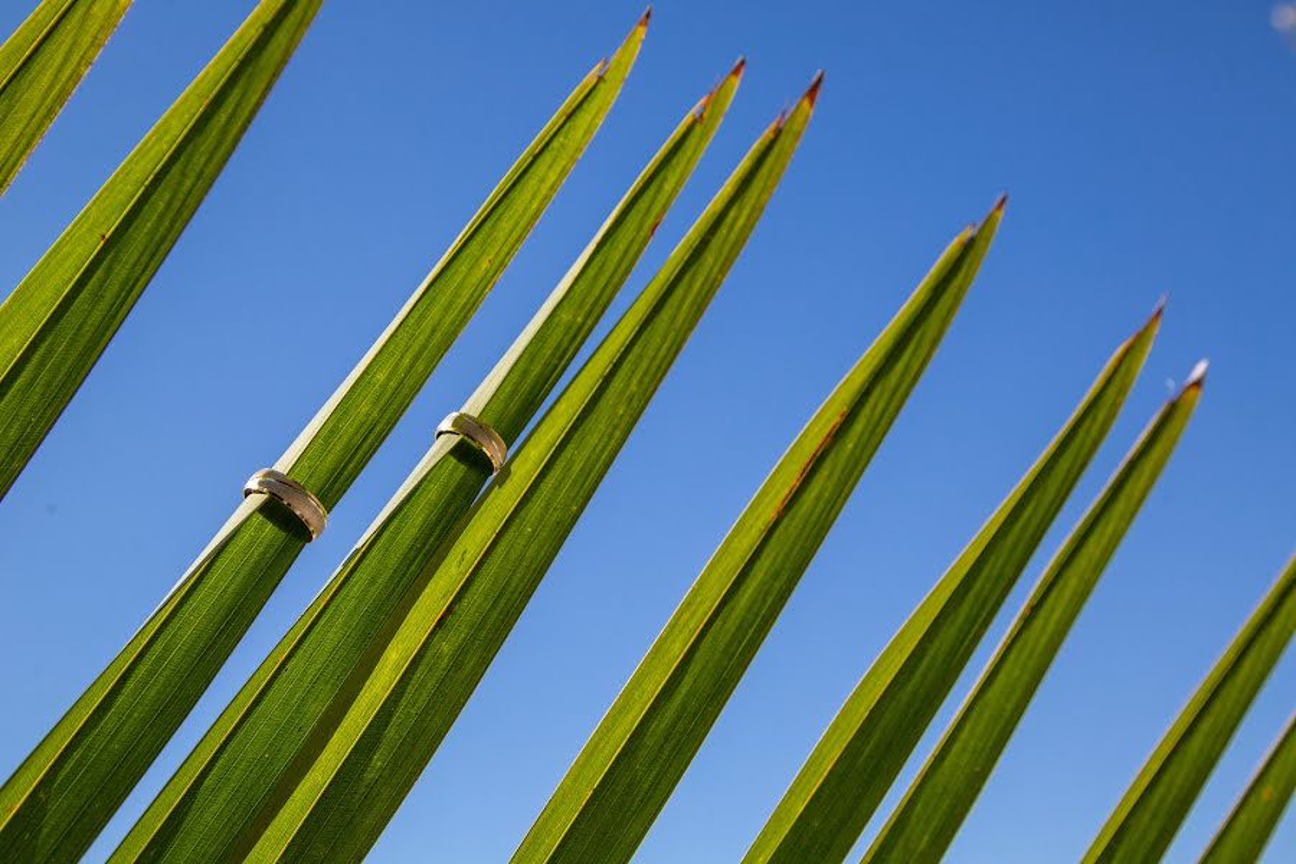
Measured from the camera, the polished metal ring at <290, 498> is 417 mm away.
The camera sees point <748, 632> at a depth of 408 mm.
The picture puts point <19, 343> at a depth of 410 mm.
From the lens, point <716, 680> is about 407 mm away.
From where the picture was taken, point <707, 697> is about 407 mm away.
The estimated distance from the polished metal ring at <290, 498> to point <716, 680> is 104 mm.
